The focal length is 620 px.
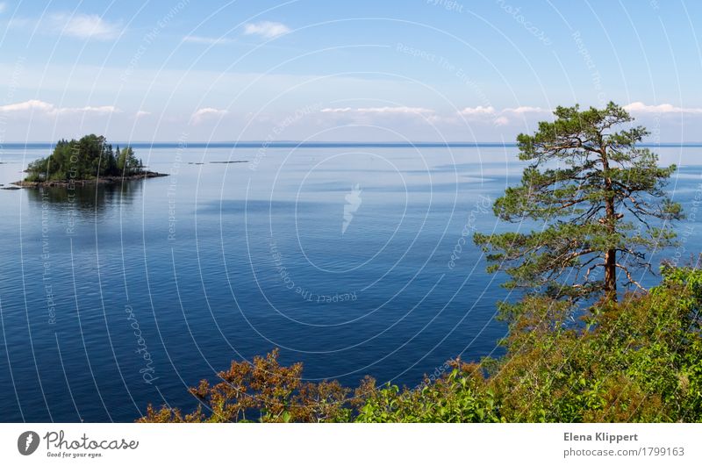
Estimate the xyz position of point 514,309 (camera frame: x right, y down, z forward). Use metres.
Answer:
(10.58, 4.94, 40.34)

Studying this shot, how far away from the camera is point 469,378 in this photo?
2798cm

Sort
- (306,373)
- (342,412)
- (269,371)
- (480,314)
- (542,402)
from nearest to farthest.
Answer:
(542,402)
(342,412)
(269,371)
(306,373)
(480,314)

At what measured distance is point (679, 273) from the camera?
21844mm

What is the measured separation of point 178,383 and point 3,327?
2408cm

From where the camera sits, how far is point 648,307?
84.1ft

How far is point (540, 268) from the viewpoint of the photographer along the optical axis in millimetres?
39250

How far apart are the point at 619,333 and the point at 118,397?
40.3 meters

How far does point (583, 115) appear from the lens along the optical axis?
125 feet

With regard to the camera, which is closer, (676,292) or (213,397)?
(676,292)

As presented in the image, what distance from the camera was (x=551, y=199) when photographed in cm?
3944

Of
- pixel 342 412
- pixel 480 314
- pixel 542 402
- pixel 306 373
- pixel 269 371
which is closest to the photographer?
pixel 542 402

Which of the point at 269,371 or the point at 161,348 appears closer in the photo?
the point at 269,371

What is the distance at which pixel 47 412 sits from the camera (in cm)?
4884

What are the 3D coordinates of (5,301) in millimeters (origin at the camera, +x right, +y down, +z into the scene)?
(-39675, 7864, 71688)

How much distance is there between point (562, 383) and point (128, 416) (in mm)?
36673

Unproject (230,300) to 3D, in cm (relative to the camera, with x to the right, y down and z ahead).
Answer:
(-1473, 825, 7619)

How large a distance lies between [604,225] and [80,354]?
48046 millimetres

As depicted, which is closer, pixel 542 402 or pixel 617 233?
pixel 542 402

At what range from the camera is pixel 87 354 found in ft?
194

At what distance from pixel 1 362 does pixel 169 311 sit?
18628mm

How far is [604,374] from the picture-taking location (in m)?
23.5

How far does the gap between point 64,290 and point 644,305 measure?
69930 millimetres
